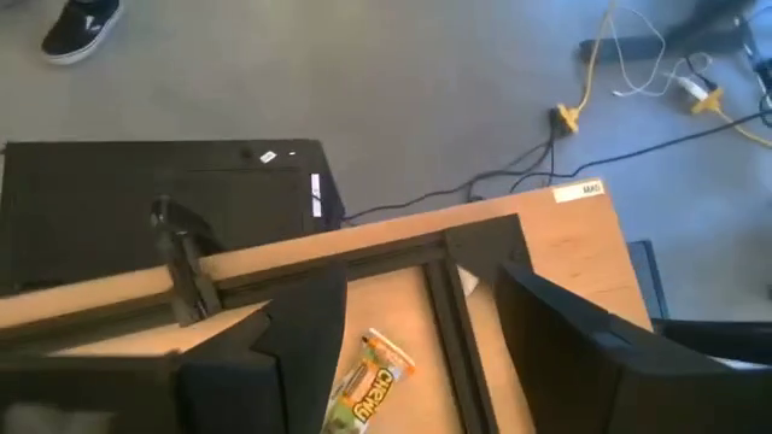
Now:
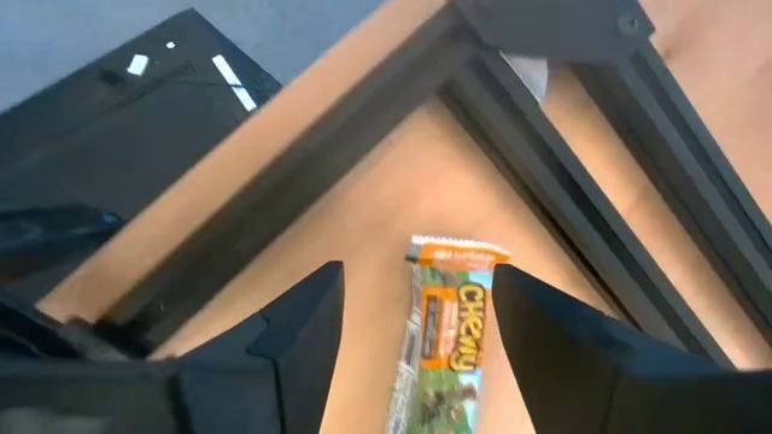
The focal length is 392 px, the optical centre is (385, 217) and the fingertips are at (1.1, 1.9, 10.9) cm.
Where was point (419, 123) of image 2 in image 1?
[403, 275]
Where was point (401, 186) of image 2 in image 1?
[379, 302]
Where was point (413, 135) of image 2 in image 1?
[397, 280]
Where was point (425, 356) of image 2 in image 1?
[344, 393]
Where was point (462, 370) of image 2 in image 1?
[358, 417]
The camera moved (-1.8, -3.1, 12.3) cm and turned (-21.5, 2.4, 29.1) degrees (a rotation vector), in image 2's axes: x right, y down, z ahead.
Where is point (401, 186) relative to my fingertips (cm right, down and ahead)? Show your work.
In image 1: (379, 302)
Lens distortion: small
Corrected for the turn = (379, 302) rotated by (21.5, -2.4, -29.1) degrees = (368, 156)
Parallax in x = 368 − 401 = -33 px
Pixels from centre = 368 − 385 = -17 px
Depth = (focal length × move right − pixels from centre × move ahead) / parallax = (392 × (-1.8) − (-17) × 12.3) / (-33) = (-705.6 − (-209.1)) / (-33) = -496.5 / (-33) = 15.0 cm
Right of the camera = (x − centre x) × depth / focal length = (401 − 385) × 15.0 / 392 = 0.6 cm
Down from the camera = (y − centre y) × depth / focal length = (186 − 217) × 15.0 / 392 = -1.2 cm
From the fingertips = (right, down, depth) − fingertips = (0.6, -1.2, 15.0) − (1.1, 1.9, 10.9) = (-0.5, -3.1, 4.1) cm
If I closed now, would that point be between the fingertips? no
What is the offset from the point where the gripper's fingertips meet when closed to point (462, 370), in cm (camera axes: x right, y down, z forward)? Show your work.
In image 1: (358, 417)
Lens distortion: small
Corrected for the turn = (358, 417) rotated by (21.5, -2.4, -29.1) degrees = (401, 254)
Parallax in y = 254 − 370 = -116 px
Pixels from centre = 254 − 217 = 37 px
Depth = (focal length × move down − pixels from centre × move ahead) / parallax = (392 × (-3.1) − 37 × 12.3) / (-116) = (-1215.2 − 455.1) / (-116) = -1670.3 / (-116) = 14.4 cm
Right of the camera = (x − centre x) × depth / focal length = (462 − 385) × 14.4 / 392 = 2.8 cm
Down from the camera = (y − centre y) × depth / focal length = (370 − 217) × 14.4 / 392 = 5.6 cm
From the fingertips = (right, down, depth) − fingertips = (2.8, 5.6, 14.4) − (1.1, 1.9, 10.9) = (1.7, 3.7, 3.5) cm
If I closed now, would that point be between the fingertips? no
